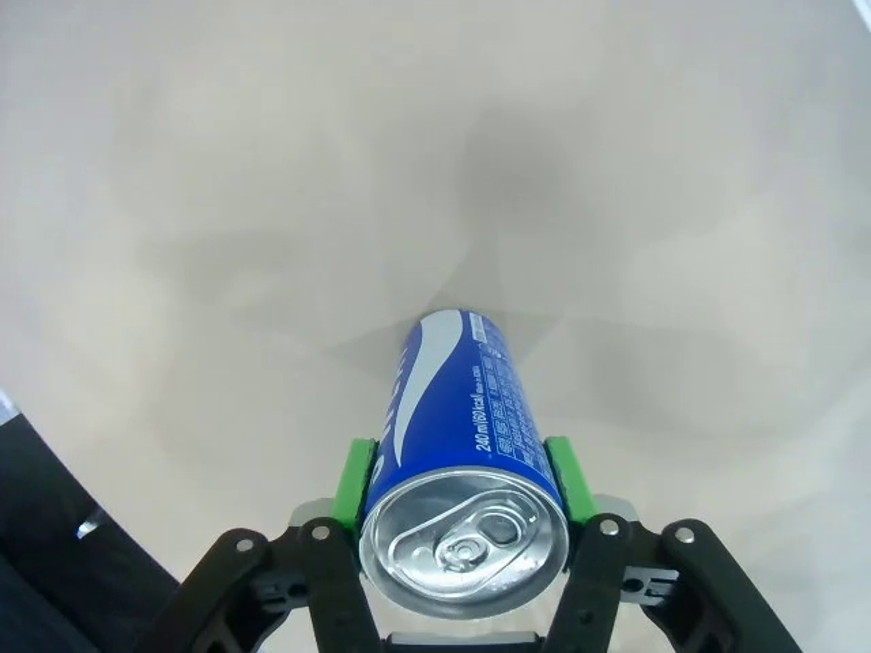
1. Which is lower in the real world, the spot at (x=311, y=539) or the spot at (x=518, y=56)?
the spot at (x=518, y=56)
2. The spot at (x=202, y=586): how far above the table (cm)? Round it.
16 centimetres
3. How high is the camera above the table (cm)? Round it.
22 centimetres
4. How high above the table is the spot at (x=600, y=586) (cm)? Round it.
15 centimetres
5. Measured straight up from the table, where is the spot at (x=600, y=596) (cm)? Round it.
16 centimetres
